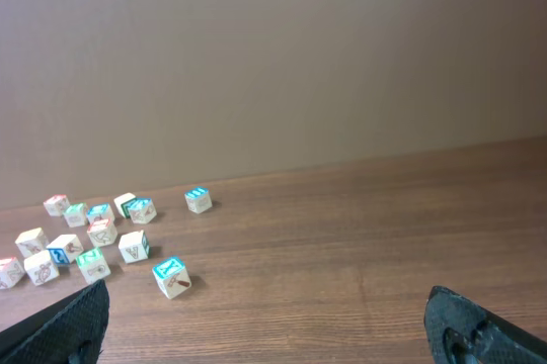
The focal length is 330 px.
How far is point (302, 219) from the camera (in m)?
0.468
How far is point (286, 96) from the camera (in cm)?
57.7
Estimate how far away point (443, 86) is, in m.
0.560
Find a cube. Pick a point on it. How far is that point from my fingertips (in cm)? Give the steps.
Where the fingertips would meet: at (266, 301), depth ~ 9.5 cm
Cube: at (170, 272), depth ~ 36.1 cm
Forward = object depth - fingertip depth = 36.1 - 9.5 = 26.6 cm
Right of the fingertips ~ -10.6 cm
Down from the fingertips ~ 6.6 cm
Straight-line distance = sqrt(forward**2 + right**2 + down**2) = sqrt(26.6**2 + (-10.6)**2 + 6.6**2) = 29.4 cm
